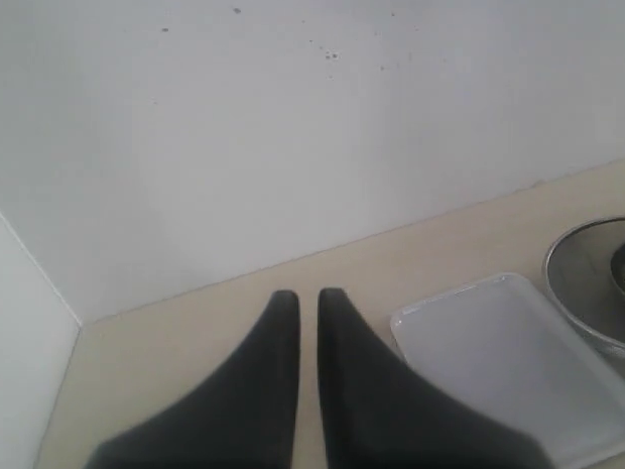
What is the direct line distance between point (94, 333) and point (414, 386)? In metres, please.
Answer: 0.819 m
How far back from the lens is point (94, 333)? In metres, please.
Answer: 0.798 m
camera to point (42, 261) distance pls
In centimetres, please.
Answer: 74.5 cm
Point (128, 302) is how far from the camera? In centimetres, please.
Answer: 81.4 cm
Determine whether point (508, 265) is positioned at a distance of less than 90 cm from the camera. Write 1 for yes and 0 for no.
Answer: 1
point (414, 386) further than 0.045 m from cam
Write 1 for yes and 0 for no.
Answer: 1
